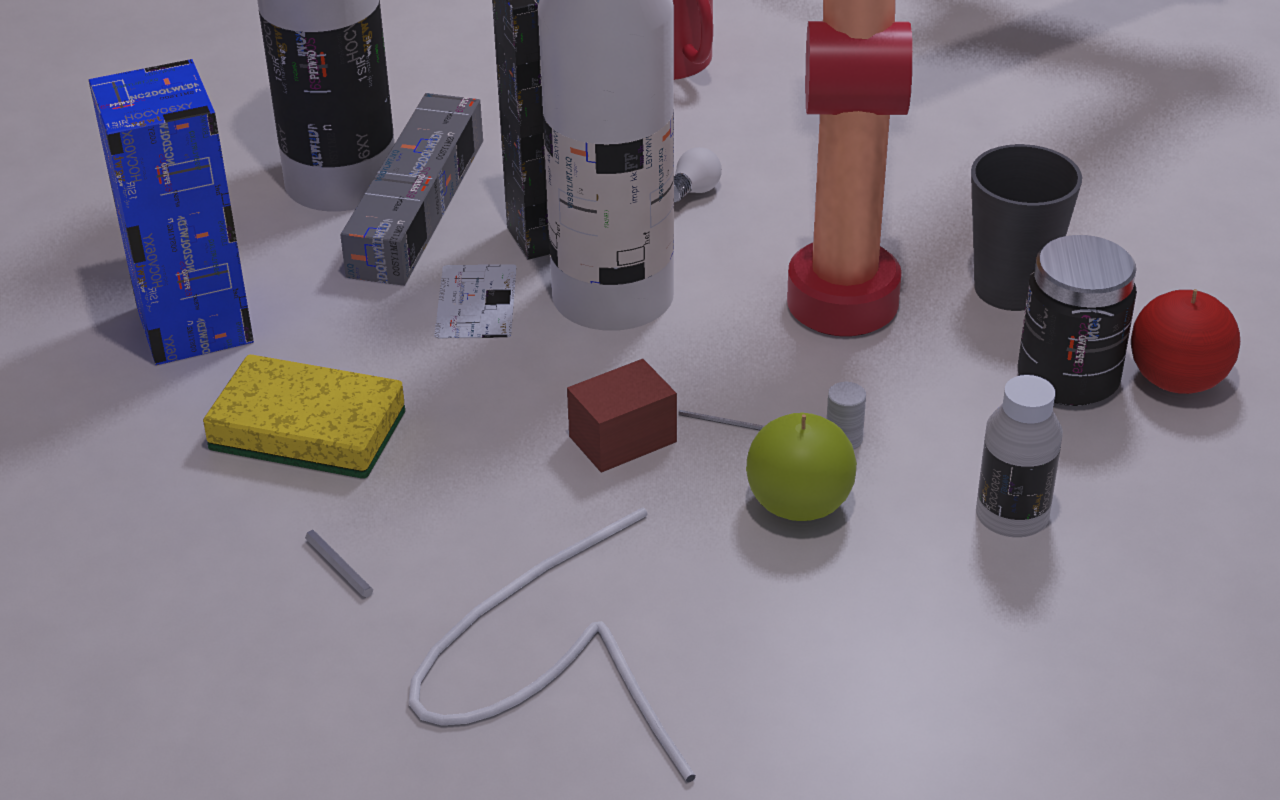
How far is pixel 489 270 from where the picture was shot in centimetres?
150.3

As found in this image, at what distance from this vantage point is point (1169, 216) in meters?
1.547

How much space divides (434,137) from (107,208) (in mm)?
256

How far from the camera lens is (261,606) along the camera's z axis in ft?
4.081

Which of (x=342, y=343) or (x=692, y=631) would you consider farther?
(x=342, y=343)

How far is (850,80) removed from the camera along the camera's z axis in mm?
1315

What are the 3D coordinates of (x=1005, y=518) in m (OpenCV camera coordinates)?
(0.227, 0.073, 1.274)

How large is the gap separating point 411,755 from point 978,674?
0.330m

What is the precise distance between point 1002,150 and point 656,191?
0.252 metres

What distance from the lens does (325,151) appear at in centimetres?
153.1

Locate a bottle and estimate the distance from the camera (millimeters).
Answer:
[1020, 459], 1241 millimeters

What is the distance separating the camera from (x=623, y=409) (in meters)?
1.316

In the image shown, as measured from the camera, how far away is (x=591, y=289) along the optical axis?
1428 millimetres

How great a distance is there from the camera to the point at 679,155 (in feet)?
5.313

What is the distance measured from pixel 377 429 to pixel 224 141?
1.364ft

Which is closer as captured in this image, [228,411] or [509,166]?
[228,411]

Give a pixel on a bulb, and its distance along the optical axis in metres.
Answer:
(696,172), 1.553 metres

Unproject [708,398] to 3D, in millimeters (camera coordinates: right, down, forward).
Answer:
(46, -1, 1390)

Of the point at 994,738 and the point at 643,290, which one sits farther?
the point at 643,290
